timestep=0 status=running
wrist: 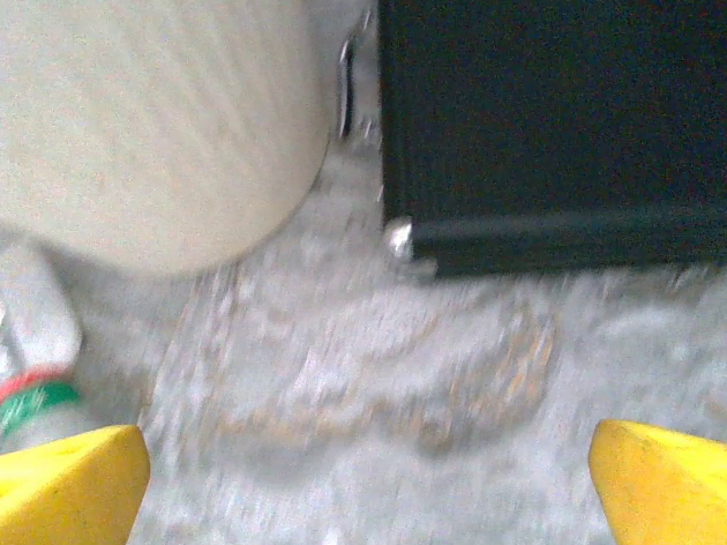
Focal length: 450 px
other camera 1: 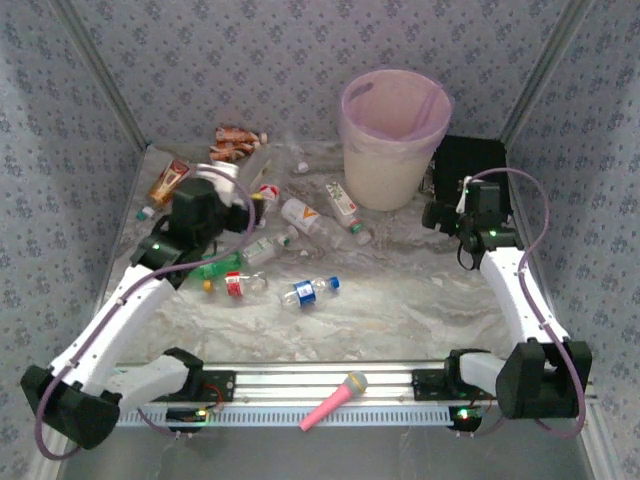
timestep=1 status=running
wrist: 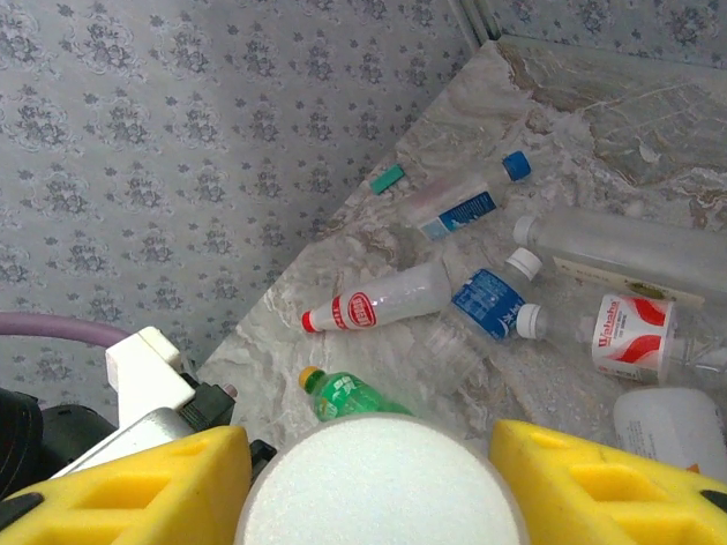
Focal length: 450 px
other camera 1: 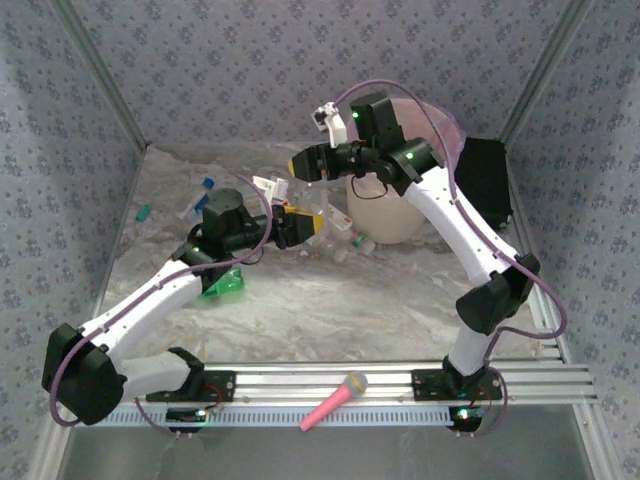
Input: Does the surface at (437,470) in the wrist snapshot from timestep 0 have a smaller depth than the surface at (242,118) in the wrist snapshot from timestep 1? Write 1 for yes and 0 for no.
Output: 1
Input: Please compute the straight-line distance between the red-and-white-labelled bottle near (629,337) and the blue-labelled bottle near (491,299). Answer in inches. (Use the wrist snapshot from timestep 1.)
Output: About 5 in
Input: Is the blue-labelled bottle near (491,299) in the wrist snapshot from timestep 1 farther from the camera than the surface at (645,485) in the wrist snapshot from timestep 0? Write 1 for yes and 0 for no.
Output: 1
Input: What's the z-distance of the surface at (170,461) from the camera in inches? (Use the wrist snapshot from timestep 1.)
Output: About 3 in
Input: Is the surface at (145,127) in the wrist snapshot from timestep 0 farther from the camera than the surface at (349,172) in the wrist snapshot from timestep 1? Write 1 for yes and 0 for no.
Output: 0
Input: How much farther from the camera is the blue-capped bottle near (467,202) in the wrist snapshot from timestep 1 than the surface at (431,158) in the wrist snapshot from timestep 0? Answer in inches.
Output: 11 in
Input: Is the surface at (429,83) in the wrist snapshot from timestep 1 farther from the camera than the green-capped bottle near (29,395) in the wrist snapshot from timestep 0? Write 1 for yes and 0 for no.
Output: 1
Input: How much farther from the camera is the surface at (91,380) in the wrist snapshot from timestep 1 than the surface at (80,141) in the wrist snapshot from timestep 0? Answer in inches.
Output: 20 in
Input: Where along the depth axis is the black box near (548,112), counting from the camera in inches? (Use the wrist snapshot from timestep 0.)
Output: About 9 in
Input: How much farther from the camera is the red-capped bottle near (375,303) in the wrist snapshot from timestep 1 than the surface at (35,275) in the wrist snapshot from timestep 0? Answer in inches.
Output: 8 in
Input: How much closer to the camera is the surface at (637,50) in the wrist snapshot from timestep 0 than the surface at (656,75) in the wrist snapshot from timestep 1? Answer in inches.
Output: 10 in
